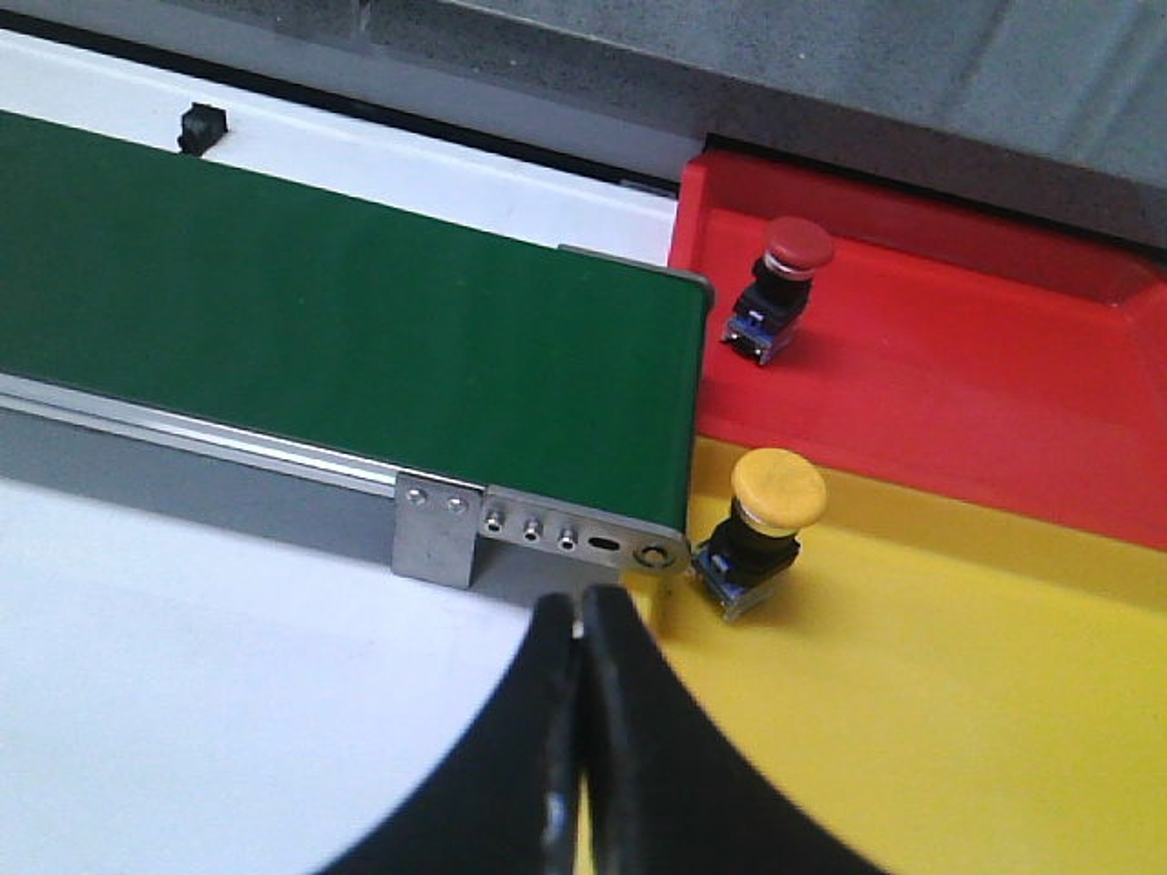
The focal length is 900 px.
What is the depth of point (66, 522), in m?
0.37
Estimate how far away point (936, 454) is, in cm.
47.8
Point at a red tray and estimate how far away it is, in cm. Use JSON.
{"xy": [978, 354], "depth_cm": 54.3}
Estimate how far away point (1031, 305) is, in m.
0.58
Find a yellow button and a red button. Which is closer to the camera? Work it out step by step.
Yellow button: pixel (779, 491), depth ≈ 34.7 cm
Red button: pixel (799, 245), depth ≈ 45.8 cm
Compare the depths: 34.7 < 45.8
Closer to the camera: yellow button
